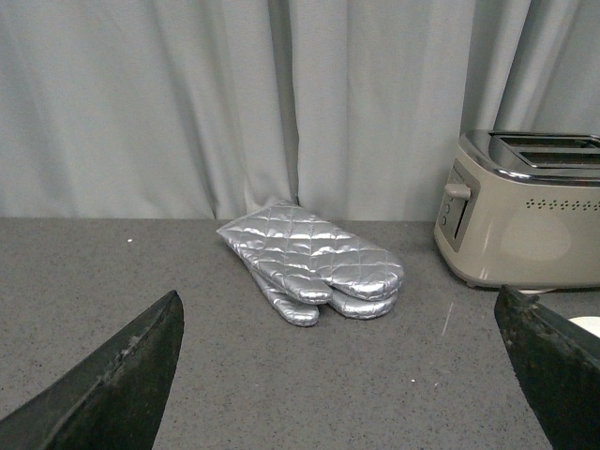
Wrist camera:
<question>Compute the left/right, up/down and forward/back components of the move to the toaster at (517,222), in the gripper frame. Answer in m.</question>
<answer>right by 0.259 m, down by 0.154 m, forward by 0.322 m</answer>
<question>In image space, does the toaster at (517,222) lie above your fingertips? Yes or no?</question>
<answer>yes</answer>
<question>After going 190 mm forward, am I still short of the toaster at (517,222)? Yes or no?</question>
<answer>yes</answer>
